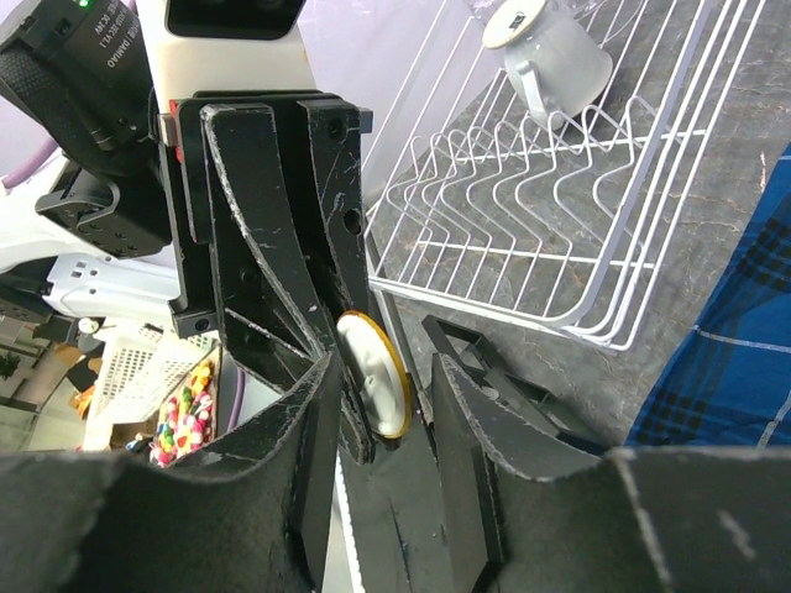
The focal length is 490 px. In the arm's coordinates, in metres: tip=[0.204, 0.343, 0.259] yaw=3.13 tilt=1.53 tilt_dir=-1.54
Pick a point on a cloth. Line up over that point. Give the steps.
Cloth: at (721, 392)
Where the gripper would land: (387, 364)
Error right in the image ≈ 0.055 m
Error up in the image ≈ 0.055 m (measured parallel to the ground, though from here the point appears below the landing spot)
Image right, in the arm's axes = (cos(yaw), sin(yaw)) = (cos(3.13), sin(3.13)) = (-1.000, 0.012)
Image up, in the arm's axes = (-sin(yaw), cos(yaw)) = (-0.012, -1.000)
Move = error right × image right + error up × image up = 0.055 × (-1.000, 0.012) + 0.055 × (-0.012, -1.000) = (-0.056, -0.054) m
Goal = tip + move = (0.204, 0.343) + (-0.056, -0.054) = (0.148, 0.289) m
Distance to move = √((-0.056)² + (-0.054)²) = 0.078 m
Already lined up (within 0.02 m)? 0.078 ≥ 0.02, so no
